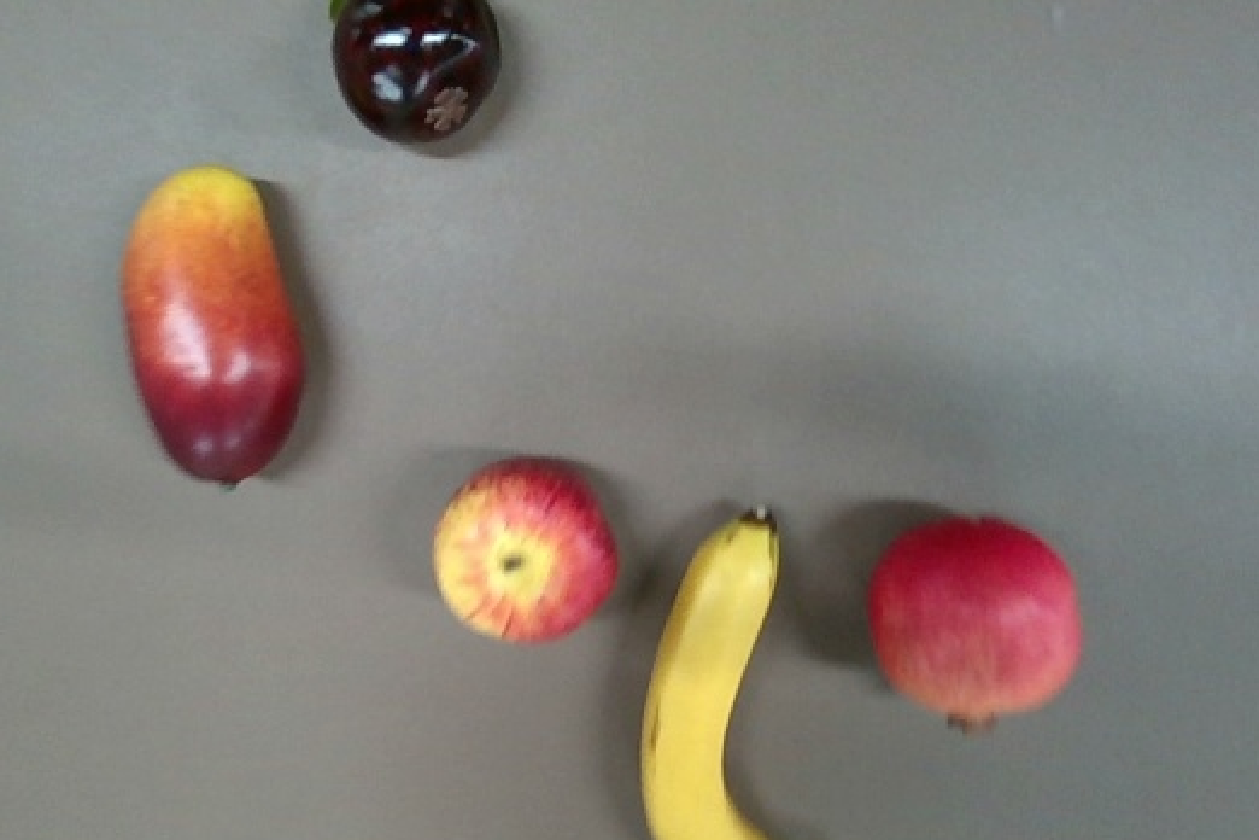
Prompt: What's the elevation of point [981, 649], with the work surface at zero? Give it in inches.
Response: 2.8 in

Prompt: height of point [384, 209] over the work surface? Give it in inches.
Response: 0.0 in

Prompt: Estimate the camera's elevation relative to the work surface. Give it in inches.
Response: 15.8 in

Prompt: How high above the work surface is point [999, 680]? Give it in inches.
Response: 2.8 in

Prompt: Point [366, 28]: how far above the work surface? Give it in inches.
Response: 2.0 in

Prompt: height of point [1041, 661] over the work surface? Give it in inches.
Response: 2.8 in

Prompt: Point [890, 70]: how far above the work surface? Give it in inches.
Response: 0.0 in

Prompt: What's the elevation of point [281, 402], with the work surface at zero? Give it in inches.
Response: 1.5 in

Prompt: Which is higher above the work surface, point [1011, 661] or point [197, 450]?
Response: Point [1011, 661]

